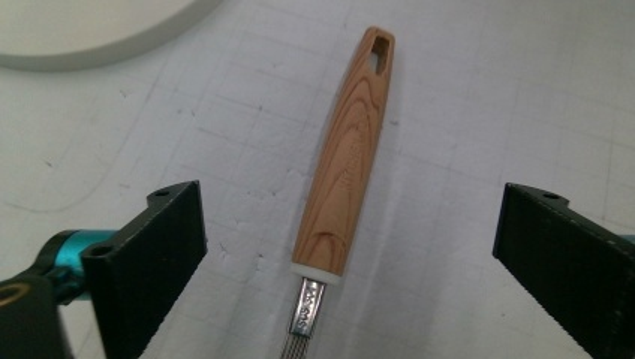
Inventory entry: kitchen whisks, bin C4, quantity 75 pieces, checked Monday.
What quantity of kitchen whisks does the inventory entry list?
The entry lists 75 pieces.
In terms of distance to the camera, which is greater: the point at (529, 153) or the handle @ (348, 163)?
point at (529, 153)
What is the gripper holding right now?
Nothing
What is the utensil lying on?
A white, scuffed surface
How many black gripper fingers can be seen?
There are two black gripper fingers.
